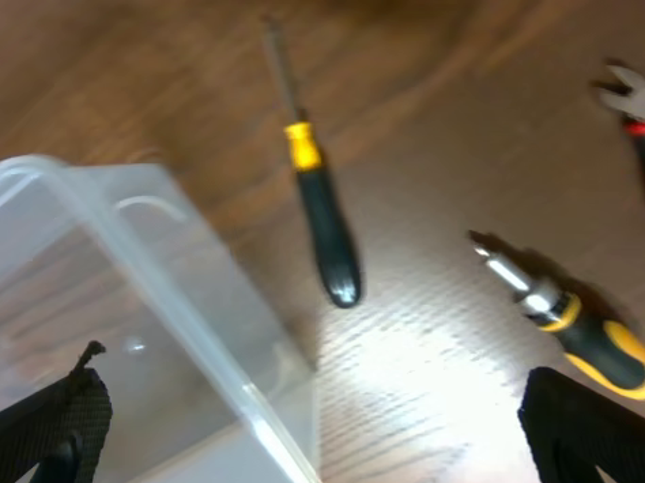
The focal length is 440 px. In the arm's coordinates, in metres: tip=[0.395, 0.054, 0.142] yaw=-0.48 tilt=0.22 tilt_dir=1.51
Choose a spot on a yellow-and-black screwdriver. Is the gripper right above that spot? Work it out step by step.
Yellow-and-black screwdriver: pixel (568, 320)
Where the gripper would land: (337, 248)
Error right in the picture ≈ 0.116 m
Error up in the picture ≈ -0.032 m
Picture right, in the arm's axes = (cos(yaw), sin(yaw)) = (cos(-0.48), sin(-0.48)) = (0.887, -0.462)
Picture up, in the arm's axes = (-sin(yaw), cos(yaw)) = (0.462, 0.887)
Move = error right × picture right + error up × picture up = 0.116 × (0.887, -0.462) + (-0.032) × (0.462, 0.887) = (0.088, -0.082) m
Goal = tip + move = (0.395, 0.054) + (0.088, -0.082) = (0.483, -0.028) m
Length of the move = √(0.088² + (-0.082)²) = 0.120 m
Lined up (within 0.02 m)? 0.120 ≥ 0.02, so no
